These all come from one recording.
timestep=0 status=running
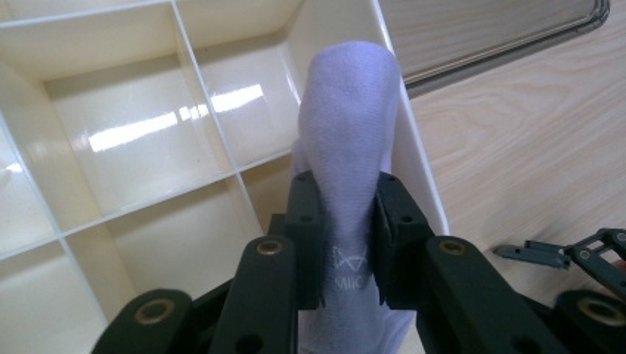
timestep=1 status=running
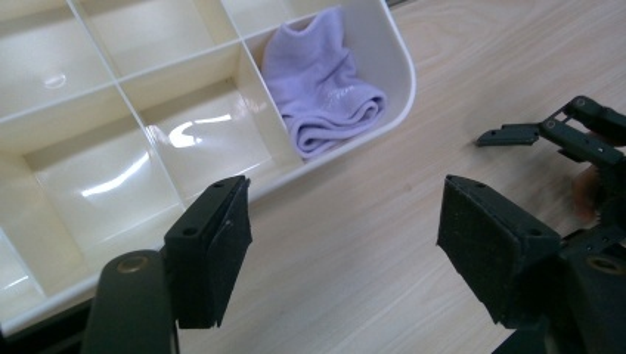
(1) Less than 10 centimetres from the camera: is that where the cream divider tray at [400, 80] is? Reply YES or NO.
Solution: NO
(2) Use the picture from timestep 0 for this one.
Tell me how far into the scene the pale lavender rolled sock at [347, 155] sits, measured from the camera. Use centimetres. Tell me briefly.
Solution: Close to 8.4 centimetres.
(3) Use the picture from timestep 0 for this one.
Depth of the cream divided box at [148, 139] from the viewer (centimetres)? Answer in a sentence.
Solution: The cream divided box at [148, 139] sits about 14.9 centimetres away.
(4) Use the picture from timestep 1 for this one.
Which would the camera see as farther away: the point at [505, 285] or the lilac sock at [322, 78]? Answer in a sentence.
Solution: The lilac sock at [322, 78], it's more distant.
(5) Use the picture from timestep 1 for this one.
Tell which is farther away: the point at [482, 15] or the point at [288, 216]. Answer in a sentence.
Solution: I'd go with the point at [482, 15].
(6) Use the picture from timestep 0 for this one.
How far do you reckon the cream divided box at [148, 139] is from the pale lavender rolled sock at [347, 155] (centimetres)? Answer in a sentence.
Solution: The distance is about 10.8 centimetres.
